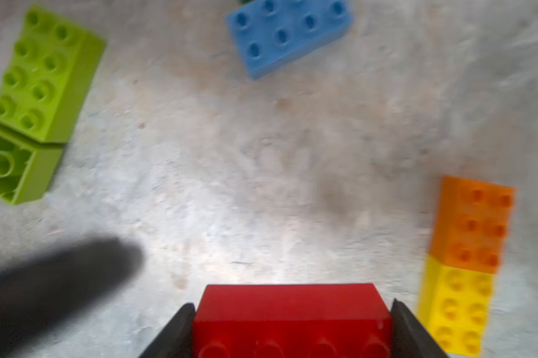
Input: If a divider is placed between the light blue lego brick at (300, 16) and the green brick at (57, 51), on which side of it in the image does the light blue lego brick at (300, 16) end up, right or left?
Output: Right.
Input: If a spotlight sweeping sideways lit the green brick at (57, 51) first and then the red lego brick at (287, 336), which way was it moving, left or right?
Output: Right.
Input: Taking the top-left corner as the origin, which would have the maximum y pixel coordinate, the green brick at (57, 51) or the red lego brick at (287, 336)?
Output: The red lego brick.
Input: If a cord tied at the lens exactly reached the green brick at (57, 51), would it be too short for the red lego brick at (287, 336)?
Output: No.
